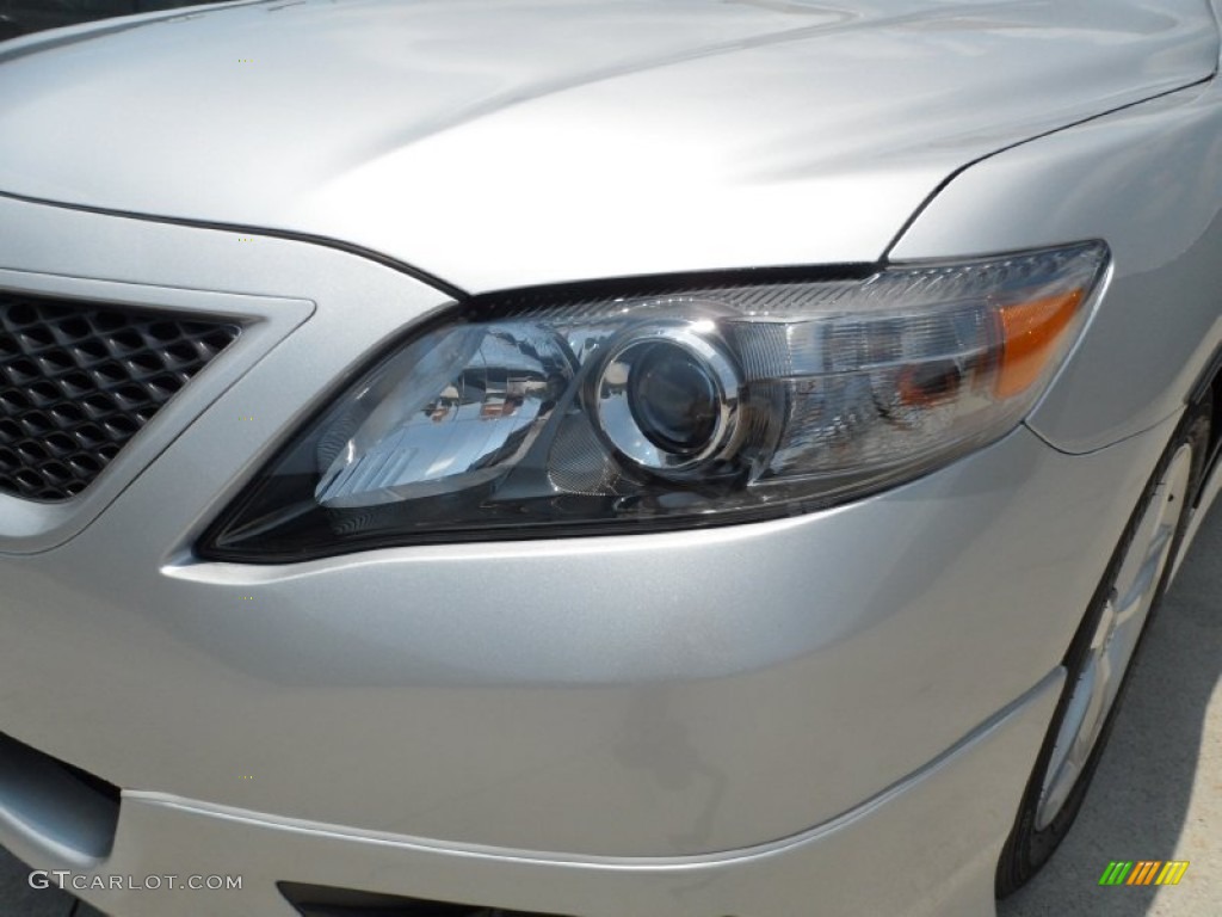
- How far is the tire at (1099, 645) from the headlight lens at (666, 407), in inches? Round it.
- 24 in
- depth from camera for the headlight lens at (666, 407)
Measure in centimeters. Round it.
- 135 cm
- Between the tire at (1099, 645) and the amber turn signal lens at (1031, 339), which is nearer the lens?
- The amber turn signal lens
